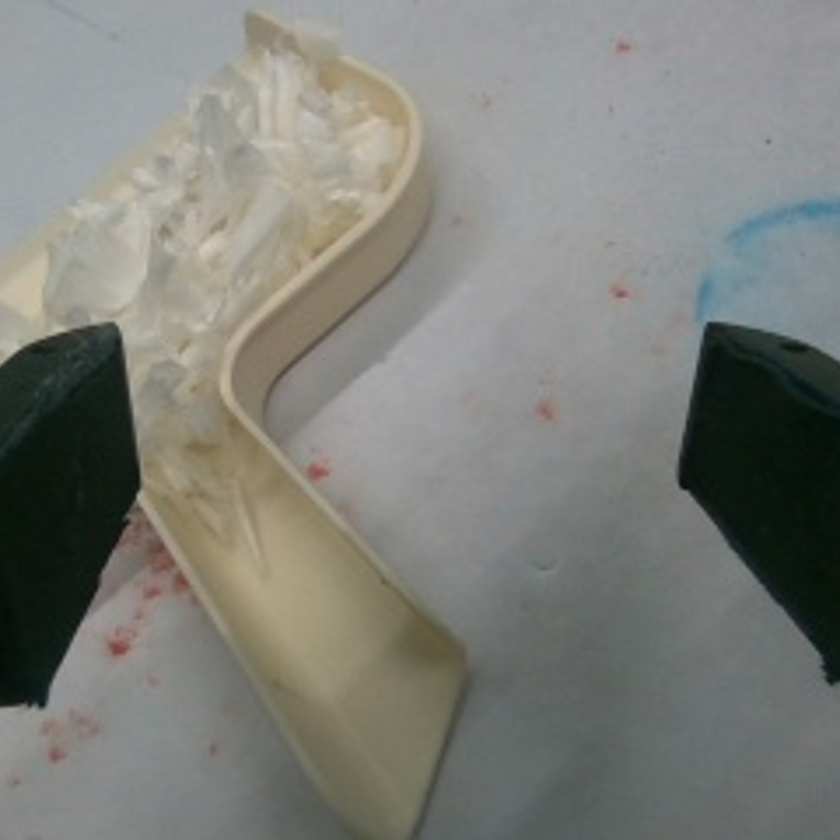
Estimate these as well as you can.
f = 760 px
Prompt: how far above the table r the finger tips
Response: 3.8 cm

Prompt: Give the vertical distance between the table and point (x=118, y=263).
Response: 2.3 cm

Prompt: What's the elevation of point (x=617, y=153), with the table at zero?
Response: 0.0 cm

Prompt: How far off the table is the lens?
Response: 12.7 cm

